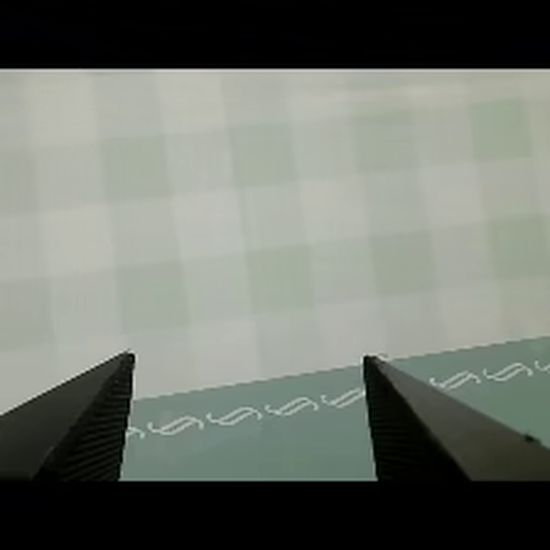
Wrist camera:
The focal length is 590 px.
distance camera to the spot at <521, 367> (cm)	37.1
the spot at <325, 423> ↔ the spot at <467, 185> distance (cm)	17.5
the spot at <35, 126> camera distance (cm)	34.8
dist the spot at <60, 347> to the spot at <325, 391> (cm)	15.8
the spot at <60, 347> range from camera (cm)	34.1
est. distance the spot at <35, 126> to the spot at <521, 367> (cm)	33.2
